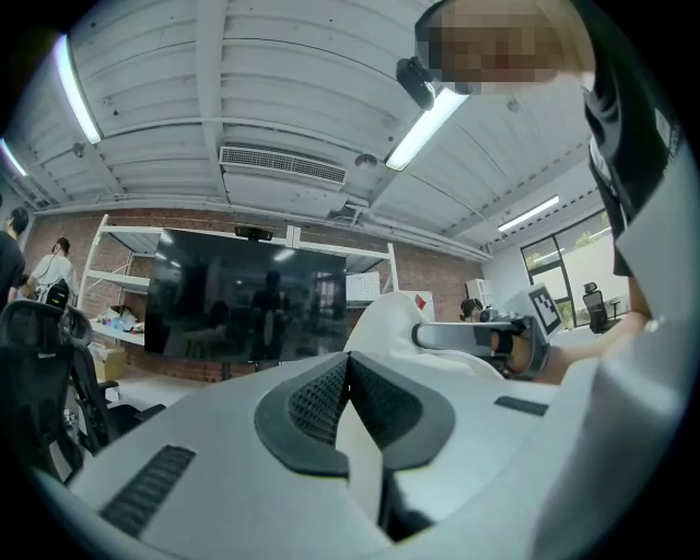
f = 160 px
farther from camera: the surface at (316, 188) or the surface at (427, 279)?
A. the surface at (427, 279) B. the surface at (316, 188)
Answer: A
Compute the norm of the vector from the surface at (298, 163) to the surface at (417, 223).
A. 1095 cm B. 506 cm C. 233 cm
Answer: C
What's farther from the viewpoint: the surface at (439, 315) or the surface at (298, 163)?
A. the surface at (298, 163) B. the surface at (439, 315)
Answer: B
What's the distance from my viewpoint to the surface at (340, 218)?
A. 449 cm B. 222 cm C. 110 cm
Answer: B
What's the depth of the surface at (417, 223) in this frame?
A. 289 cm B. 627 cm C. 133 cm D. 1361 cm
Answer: A
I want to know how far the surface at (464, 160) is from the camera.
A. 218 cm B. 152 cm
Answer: B
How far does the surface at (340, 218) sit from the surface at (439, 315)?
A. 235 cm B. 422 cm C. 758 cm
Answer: A
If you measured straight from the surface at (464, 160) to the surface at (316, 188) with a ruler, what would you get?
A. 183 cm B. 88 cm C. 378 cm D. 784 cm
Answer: A
